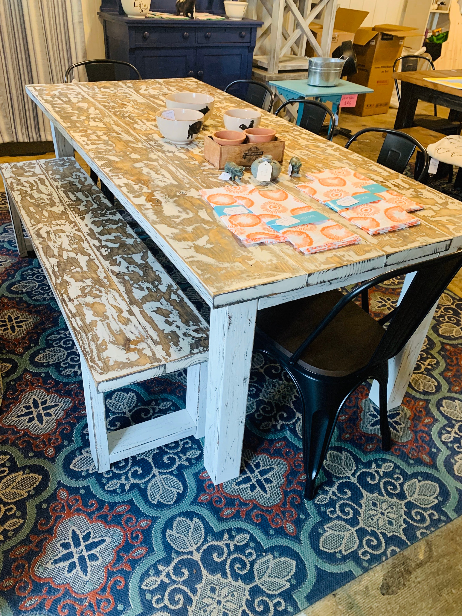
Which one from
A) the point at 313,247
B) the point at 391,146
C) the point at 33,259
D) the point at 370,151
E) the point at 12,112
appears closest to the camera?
the point at 313,247

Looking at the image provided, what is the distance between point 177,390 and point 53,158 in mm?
2200

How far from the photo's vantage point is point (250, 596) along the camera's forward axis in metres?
1.30

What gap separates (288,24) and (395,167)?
3.33 m

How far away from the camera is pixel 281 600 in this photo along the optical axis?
4.24 ft

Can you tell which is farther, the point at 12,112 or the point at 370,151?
the point at 370,151

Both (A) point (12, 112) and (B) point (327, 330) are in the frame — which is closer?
(B) point (327, 330)

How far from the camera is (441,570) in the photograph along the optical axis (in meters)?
1.38

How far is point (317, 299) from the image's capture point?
1684 millimetres

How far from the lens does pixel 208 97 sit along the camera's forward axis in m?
2.14

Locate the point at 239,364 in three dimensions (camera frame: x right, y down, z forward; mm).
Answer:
(22, 151, 1309)

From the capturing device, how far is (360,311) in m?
1.65

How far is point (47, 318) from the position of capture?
2208mm

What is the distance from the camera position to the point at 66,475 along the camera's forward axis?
5.12 feet

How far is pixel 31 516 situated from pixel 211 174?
121cm

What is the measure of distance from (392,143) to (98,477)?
176 cm

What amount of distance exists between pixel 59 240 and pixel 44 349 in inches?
18.7

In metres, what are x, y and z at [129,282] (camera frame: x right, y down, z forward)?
(-0.35, -0.09, 1.67)

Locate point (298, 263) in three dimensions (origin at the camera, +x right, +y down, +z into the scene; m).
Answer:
(0.17, -0.11, 1.21)

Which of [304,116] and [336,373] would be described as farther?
[304,116]

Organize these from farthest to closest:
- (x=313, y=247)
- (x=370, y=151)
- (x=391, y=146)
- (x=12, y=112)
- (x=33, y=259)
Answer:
(x=370, y=151)
(x=12, y=112)
(x=33, y=259)
(x=391, y=146)
(x=313, y=247)

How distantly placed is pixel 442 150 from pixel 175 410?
264cm

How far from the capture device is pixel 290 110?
4.35 metres
